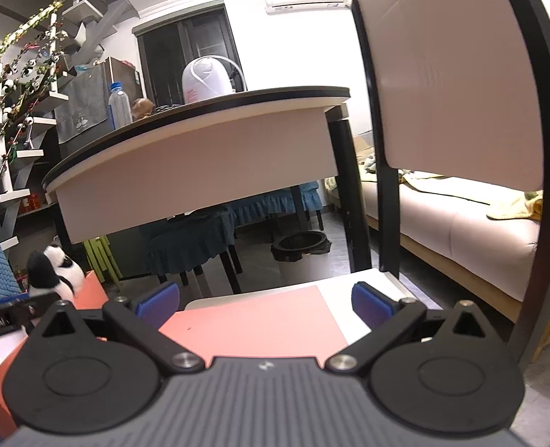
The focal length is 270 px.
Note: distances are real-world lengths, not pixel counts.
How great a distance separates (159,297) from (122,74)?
2261 mm

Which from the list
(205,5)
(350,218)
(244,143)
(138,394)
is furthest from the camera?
(205,5)

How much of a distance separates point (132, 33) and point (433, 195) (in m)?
2.84

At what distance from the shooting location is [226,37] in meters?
2.06

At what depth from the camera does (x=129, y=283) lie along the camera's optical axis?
5.724ft

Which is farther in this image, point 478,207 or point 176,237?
point 176,237

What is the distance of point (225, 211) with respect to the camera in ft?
4.14

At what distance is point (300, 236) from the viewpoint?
3.812ft

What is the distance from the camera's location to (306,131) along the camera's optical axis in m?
0.52

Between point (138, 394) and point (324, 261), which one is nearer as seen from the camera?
point (138, 394)

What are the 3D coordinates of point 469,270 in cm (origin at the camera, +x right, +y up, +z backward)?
(59.3, -14.2, -64.7)

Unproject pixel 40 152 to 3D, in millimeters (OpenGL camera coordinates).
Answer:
(-1384, 423, -1080)

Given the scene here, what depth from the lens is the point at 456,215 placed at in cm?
68.4

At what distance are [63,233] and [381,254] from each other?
749 mm

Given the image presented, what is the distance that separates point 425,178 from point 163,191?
101.3 cm

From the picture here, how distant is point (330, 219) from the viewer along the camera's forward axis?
6.677ft

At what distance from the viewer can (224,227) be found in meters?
1.17
